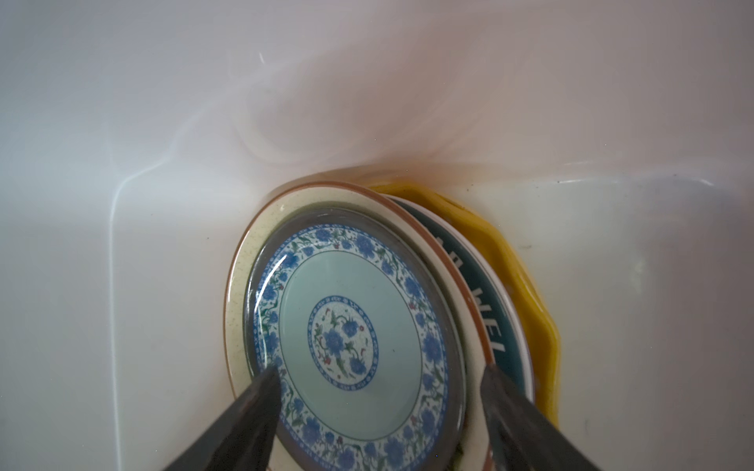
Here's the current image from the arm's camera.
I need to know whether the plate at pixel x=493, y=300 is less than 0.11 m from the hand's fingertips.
Yes
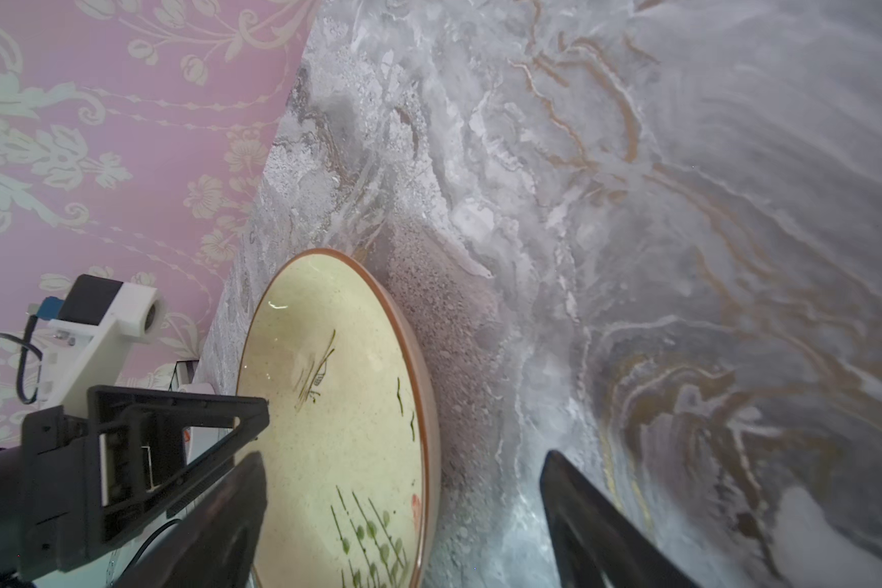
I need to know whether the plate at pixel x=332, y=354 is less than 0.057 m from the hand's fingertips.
No
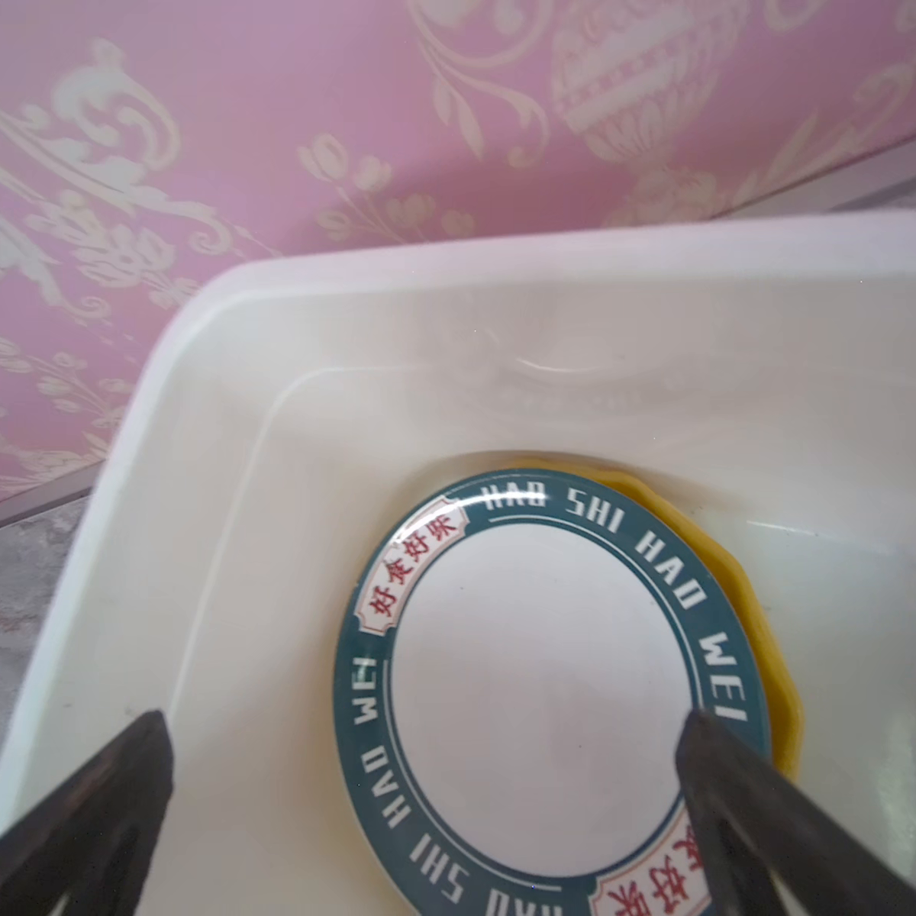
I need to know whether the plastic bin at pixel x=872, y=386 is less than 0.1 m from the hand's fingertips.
No
